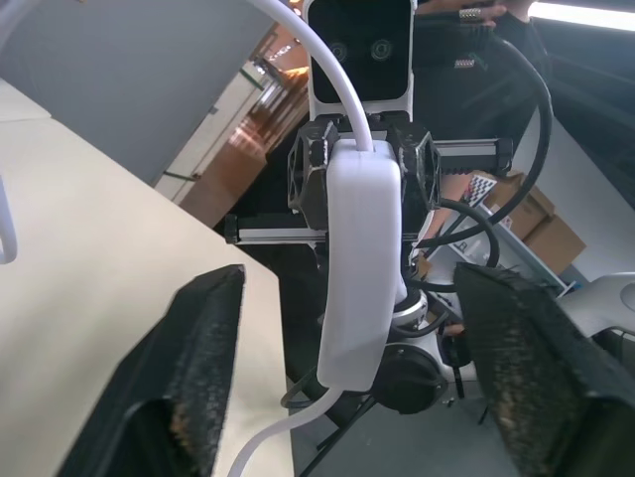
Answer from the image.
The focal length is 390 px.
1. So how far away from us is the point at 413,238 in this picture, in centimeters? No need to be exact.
Approximately 11 centimeters
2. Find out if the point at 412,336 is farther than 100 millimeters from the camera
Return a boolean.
True
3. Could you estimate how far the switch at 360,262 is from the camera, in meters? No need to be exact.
Approximately 0.09 meters
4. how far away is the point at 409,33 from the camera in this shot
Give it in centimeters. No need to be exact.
Approximately 15 centimeters
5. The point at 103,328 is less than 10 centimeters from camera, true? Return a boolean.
False
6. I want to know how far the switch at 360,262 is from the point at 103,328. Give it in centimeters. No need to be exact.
Approximately 28 centimeters
